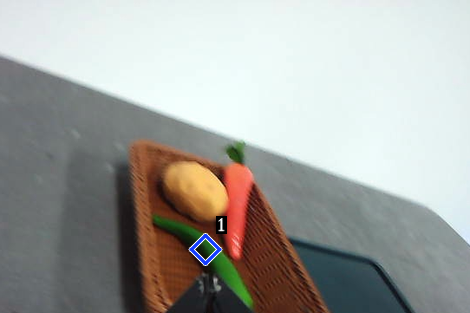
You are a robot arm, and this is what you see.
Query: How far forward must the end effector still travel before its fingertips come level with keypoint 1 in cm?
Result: Approx. 27.6 cm
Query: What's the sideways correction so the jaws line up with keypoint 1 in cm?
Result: Left: 0.5 cm
